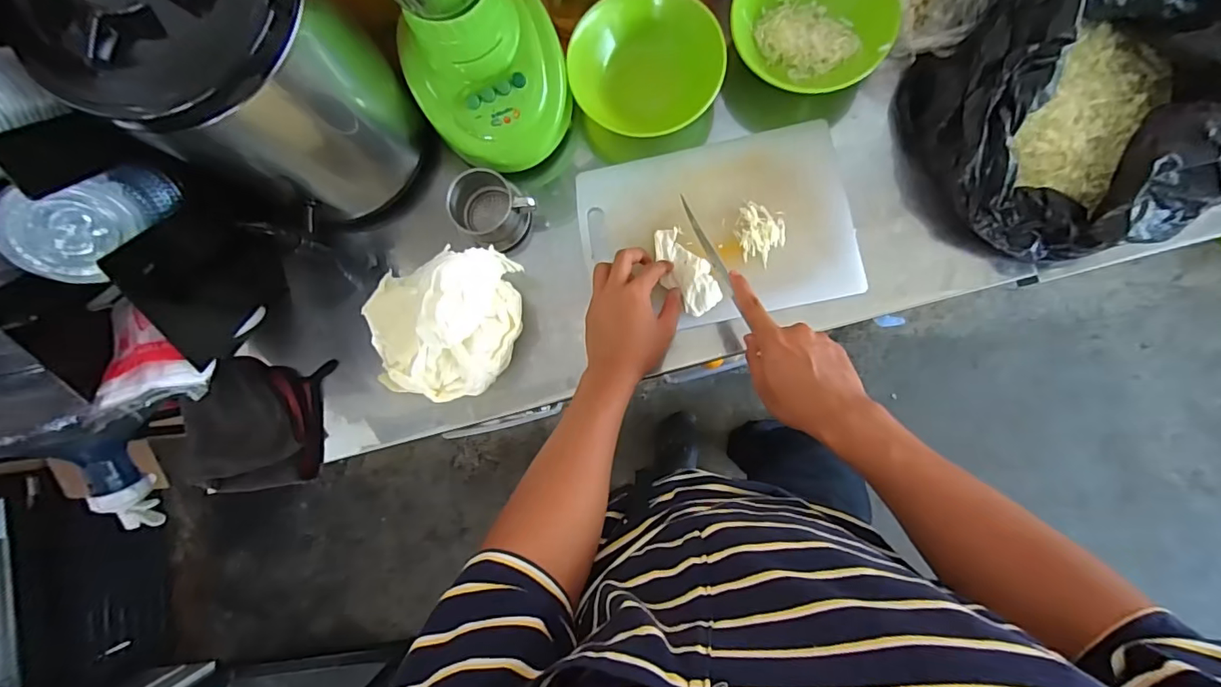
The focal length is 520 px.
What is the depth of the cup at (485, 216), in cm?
61.4
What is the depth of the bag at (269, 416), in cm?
61.0
